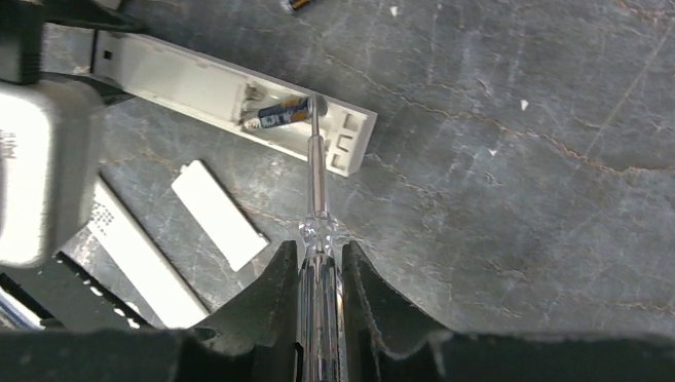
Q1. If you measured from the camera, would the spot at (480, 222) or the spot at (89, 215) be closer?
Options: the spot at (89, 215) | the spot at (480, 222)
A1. the spot at (89, 215)

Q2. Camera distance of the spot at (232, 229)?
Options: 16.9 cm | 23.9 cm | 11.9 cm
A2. 23.9 cm

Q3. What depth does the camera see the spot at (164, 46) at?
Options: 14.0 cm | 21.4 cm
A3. 21.4 cm

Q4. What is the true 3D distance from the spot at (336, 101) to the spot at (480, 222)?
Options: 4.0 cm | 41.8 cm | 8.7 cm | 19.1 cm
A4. 8.7 cm

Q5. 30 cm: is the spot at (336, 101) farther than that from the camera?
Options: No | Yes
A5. No

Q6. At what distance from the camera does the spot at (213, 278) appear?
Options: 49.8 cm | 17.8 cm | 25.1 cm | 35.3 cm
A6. 25.1 cm

